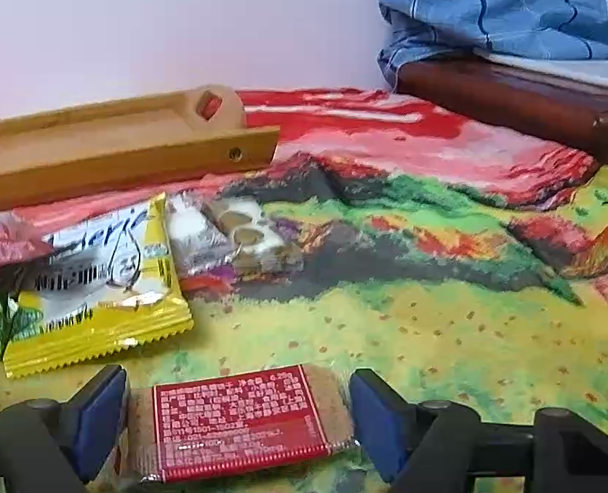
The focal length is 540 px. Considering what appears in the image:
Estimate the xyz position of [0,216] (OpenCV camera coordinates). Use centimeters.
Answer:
(-14.7, -1.5, 23.5)

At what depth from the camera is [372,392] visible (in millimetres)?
117

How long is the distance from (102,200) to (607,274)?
0.291 m

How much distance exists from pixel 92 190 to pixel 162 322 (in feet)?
0.566

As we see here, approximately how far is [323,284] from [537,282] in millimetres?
101

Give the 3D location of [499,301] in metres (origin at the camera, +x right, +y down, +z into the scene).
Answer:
(0.085, 0.024, 0.225)

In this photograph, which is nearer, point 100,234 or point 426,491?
point 426,491

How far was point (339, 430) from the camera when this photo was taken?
0.136 metres

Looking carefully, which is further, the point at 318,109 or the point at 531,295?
the point at 318,109

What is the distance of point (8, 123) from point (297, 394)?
0.506 metres

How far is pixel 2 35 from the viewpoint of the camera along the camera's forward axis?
64.2cm

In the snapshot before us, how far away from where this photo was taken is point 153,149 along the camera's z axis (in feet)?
1.075

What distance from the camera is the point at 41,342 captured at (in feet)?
0.605

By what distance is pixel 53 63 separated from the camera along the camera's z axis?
682 millimetres

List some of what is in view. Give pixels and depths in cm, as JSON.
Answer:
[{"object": "wooden bench", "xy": [581, 111], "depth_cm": 45.5}, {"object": "flowered cloth", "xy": [465, 307], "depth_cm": 22.3}, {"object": "yellow packet", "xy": [101, 292], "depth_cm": 19.6}, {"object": "red cracker packet", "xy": [239, 420], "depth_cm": 13.6}]

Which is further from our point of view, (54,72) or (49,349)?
(54,72)

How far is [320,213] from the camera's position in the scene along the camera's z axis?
290mm

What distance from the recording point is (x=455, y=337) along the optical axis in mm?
206
